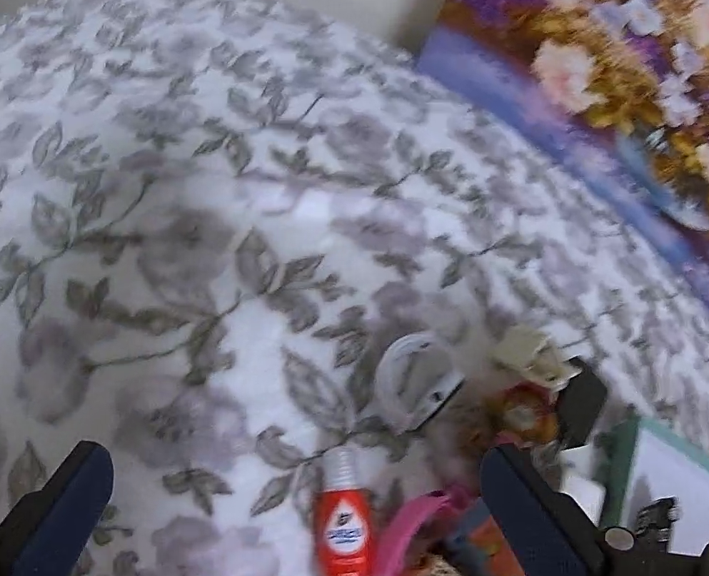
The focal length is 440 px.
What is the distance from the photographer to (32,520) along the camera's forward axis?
5.8 centimetres

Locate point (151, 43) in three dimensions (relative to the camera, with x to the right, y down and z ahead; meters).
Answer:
(-0.203, -0.265, 0.376)

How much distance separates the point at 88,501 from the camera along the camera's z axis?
79 mm

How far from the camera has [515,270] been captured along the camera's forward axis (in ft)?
1.113

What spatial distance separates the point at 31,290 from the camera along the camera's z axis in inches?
8.60

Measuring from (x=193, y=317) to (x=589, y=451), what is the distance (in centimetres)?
29.4

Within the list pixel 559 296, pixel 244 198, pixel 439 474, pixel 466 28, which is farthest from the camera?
pixel 466 28

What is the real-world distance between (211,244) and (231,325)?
0.058m

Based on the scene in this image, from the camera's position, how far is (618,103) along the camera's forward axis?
0.373 m

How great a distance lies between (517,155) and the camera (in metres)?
0.428

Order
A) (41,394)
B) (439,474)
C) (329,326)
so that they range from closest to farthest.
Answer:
(41,394)
(439,474)
(329,326)

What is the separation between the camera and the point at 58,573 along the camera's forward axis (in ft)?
0.193

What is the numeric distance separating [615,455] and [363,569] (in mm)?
218

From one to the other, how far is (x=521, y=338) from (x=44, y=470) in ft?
0.971

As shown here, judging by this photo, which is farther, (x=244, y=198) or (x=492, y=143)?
(x=492, y=143)

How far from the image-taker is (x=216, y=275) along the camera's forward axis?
26.2 cm

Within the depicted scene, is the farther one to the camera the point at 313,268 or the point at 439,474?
the point at 313,268

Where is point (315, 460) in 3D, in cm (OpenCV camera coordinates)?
(-1.9, 9.3, 22.5)

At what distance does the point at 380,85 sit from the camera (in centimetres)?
42.2

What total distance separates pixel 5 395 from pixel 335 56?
1.434 ft

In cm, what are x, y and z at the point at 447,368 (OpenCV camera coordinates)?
(5.6, 4.7, 25.6)

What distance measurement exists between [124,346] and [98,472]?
15.3 centimetres

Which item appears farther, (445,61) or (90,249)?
(445,61)
